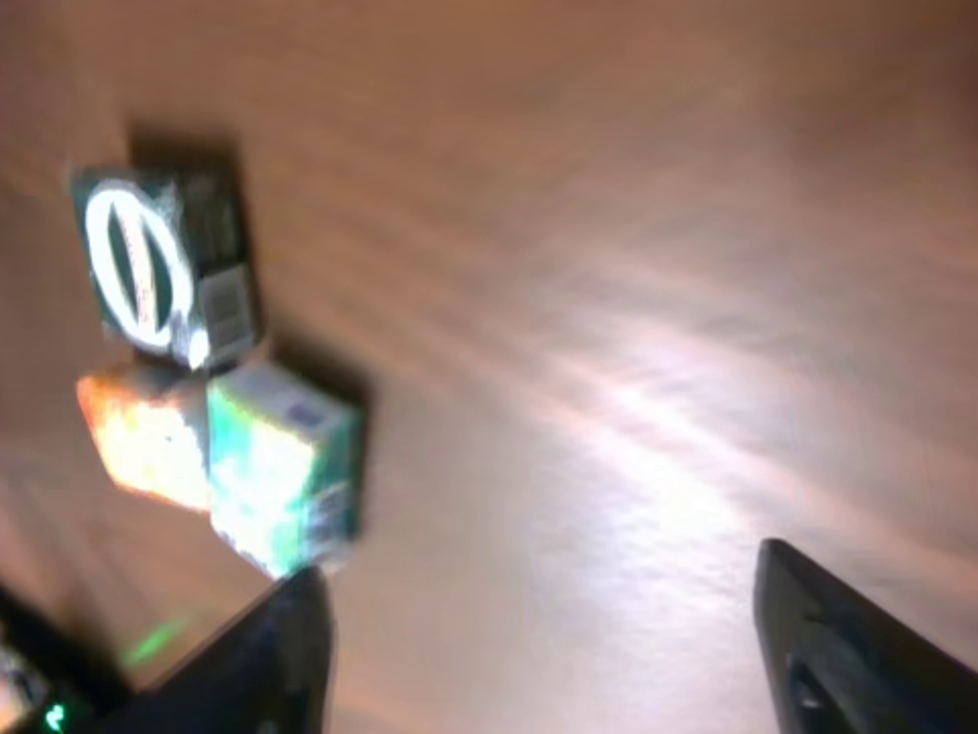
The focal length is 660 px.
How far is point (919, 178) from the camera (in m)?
0.127
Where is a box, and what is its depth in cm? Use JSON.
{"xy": [159, 227], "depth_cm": 21.7}
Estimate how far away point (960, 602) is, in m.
0.154
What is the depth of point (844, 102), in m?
0.129
